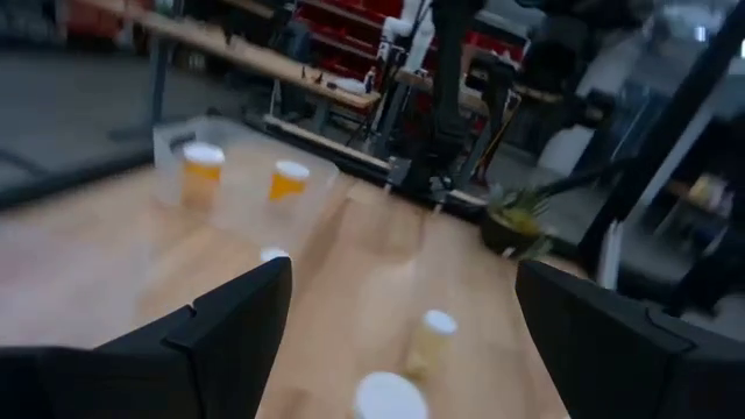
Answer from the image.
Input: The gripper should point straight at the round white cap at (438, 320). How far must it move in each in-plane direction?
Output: Right by 2 inches, down by 5 inches.
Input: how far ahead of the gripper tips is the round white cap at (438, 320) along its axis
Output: 7 inches.
